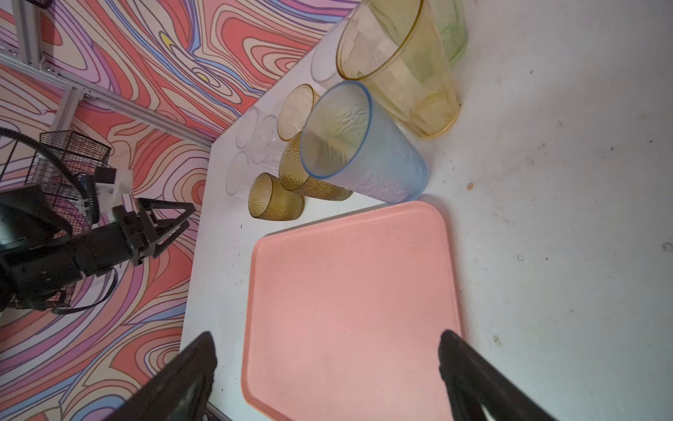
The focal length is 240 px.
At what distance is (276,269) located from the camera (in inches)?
17.74

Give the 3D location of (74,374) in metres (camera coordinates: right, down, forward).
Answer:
(-0.620, 0.379, 0.581)

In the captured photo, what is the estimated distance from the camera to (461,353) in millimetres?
84

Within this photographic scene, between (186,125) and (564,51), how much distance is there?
97.9 centimetres

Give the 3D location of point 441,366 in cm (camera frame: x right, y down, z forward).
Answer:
(4.8, 6.0, 9.8)

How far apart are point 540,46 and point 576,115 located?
0.080 meters

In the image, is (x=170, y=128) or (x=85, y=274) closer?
(x=85, y=274)

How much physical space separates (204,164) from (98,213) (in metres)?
0.590

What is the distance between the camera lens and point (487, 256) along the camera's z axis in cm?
22.7

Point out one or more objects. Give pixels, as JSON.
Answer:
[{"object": "blue-grey glass", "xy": [363, 146]}]

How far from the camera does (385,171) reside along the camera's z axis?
8.44 inches

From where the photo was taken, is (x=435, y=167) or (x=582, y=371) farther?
(x=435, y=167)

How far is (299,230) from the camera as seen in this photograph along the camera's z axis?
0.417 m

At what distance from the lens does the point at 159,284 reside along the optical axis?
0.738 m

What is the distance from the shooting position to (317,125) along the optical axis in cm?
23.7

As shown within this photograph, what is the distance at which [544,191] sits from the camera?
0.208m

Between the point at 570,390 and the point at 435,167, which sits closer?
the point at 570,390

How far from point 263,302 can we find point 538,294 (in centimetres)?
40.7
